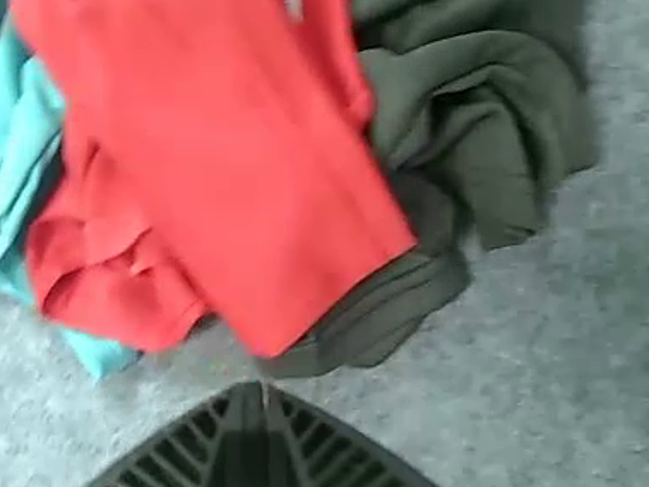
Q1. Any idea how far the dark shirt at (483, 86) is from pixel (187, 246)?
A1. It's about 9.9 centimetres.

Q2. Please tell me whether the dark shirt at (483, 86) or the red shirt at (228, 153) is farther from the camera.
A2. The dark shirt.

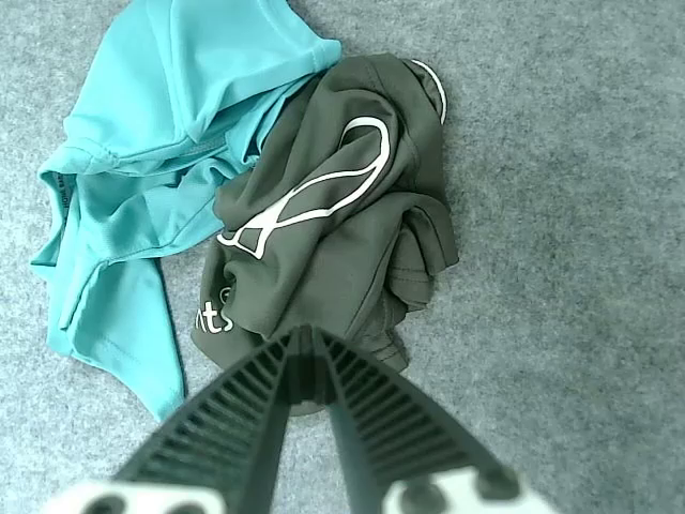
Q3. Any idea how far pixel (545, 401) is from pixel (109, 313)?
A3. It's about 24.0 centimetres.

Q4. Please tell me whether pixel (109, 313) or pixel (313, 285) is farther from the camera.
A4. Pixel (109, 313).

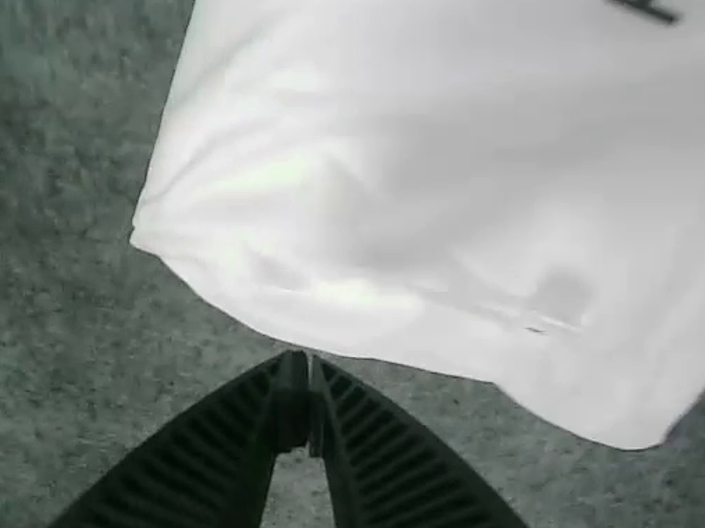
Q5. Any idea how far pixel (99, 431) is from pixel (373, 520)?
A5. It's about 16.1 centimetres.

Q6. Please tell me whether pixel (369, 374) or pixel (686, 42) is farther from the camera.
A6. Pixel (369, 374).

